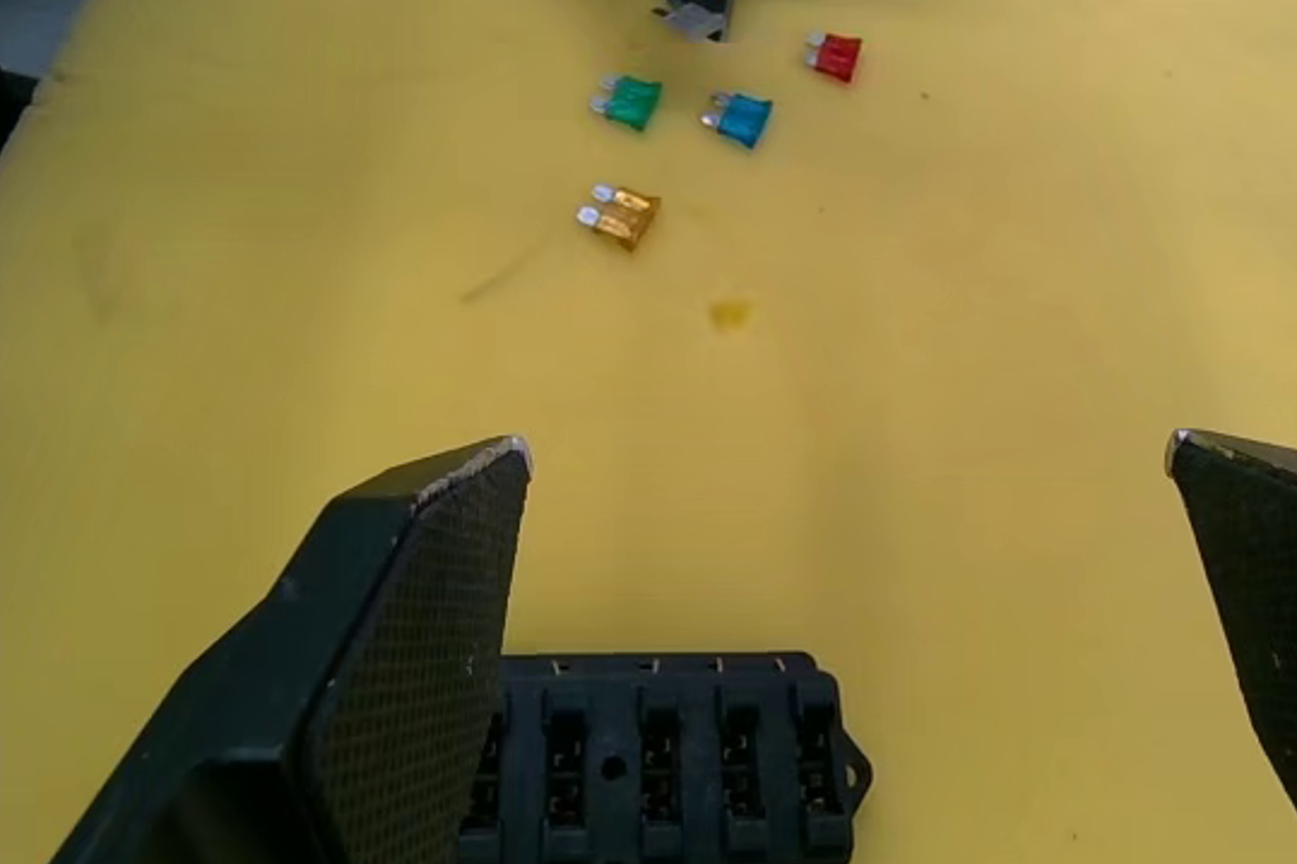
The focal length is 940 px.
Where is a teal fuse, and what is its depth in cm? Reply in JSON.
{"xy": [737, 114], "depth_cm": 29.1}
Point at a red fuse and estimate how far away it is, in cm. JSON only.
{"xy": [833, 54], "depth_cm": 31.4}
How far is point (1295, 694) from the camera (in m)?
0.081
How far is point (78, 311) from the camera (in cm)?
21.6
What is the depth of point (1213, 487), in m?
0.094
